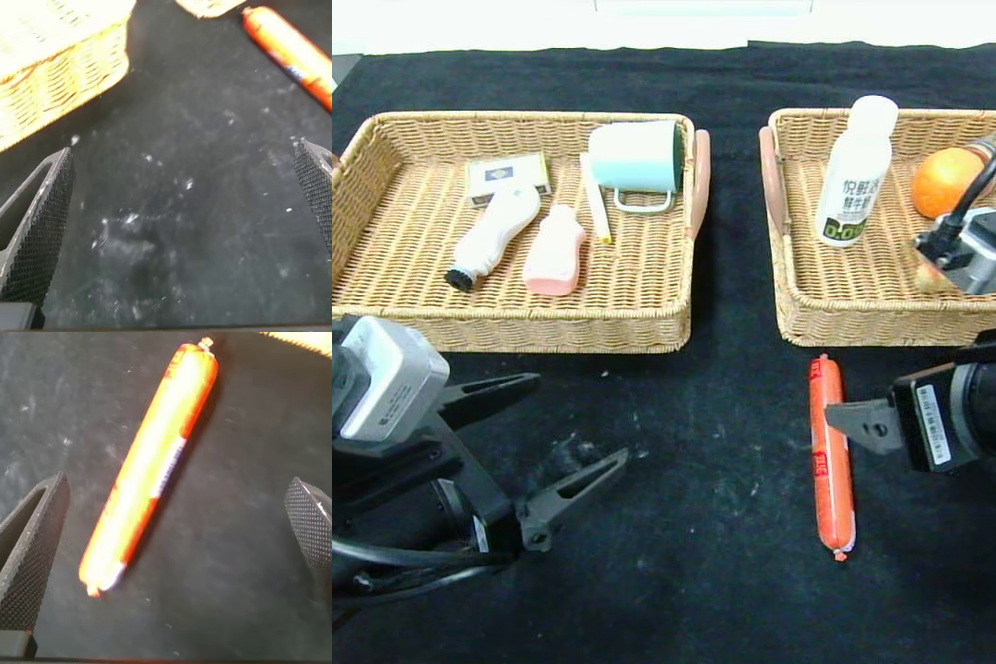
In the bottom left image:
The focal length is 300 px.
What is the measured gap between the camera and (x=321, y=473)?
0.623 ft

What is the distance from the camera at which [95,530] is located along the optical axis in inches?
8.48

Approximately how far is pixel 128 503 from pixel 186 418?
61mm

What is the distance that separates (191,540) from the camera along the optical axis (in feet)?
0.682

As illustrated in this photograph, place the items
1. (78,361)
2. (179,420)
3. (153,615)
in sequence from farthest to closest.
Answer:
(153,615), (78,361), (179,420)

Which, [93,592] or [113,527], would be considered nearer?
[113,527]

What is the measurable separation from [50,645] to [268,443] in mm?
224

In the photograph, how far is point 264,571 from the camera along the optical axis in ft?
0.672

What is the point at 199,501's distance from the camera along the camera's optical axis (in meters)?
0.203

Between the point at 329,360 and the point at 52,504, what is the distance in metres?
0.175

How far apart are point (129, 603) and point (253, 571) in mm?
92

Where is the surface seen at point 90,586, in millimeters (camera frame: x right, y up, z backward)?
(-52, -61, -205)

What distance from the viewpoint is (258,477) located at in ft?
0.641

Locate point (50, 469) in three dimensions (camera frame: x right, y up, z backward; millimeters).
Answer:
(-83, 21, -212)

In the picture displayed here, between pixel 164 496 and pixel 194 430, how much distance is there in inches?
1.87

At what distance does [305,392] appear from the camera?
0.184 meters

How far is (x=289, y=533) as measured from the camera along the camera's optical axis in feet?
0.651

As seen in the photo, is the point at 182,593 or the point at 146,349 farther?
the point at 182,593

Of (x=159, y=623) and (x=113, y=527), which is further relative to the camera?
(x=159, y=623)

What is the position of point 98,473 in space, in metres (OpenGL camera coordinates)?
(-0.047, 0.017, -0.208)

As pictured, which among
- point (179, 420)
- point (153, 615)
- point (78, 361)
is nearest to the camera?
point (179, 420)

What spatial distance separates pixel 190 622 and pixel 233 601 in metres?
0.036

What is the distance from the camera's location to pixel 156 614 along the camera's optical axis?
22.1cm
